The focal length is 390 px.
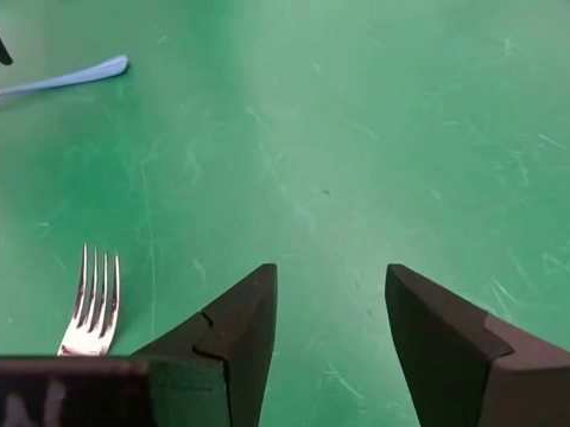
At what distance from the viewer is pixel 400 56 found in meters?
0.265

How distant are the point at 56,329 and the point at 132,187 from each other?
0.087 metres

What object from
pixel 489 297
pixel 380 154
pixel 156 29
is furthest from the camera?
pixel 156 29

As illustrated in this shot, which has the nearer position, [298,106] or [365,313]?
[365,313]

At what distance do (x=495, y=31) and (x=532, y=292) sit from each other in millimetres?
190

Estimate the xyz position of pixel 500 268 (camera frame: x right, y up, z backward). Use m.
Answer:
(0.109, -0.028, -0.190)

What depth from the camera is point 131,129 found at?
0.259 metres

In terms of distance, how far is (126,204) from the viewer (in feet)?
0.759

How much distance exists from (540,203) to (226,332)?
20.4 centimetres

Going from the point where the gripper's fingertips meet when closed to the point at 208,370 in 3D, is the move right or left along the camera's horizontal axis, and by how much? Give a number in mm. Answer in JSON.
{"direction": "left", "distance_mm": 24}

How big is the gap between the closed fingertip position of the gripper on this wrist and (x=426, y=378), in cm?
3.6

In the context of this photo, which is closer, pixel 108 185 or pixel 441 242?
pixel 441 242

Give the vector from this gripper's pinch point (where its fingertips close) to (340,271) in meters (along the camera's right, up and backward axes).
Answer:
(0.015, -0.011, -0.090)

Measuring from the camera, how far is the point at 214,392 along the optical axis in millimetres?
56

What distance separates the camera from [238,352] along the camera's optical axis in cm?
6.8

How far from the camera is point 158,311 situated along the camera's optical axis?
20.0 centimetres

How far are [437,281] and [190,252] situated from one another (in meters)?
0.131

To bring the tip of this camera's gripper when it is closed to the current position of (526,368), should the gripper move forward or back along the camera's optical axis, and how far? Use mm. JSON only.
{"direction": "back", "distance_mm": 55}

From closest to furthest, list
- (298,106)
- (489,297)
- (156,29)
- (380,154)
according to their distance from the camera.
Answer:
(489,297) < (380,154) < (298,106) < (156,29)

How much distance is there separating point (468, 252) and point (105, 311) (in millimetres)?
191

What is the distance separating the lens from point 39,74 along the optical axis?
294 millimetres

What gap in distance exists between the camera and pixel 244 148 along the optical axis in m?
0.242

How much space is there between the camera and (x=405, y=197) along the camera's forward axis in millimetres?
214

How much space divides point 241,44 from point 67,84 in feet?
0.432

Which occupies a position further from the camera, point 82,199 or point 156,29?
point 156,29

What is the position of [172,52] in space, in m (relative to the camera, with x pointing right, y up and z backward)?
(-0.084, 0.121, -0.290)

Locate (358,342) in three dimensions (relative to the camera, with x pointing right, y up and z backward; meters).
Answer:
(0.035, -0.061, -0.182)
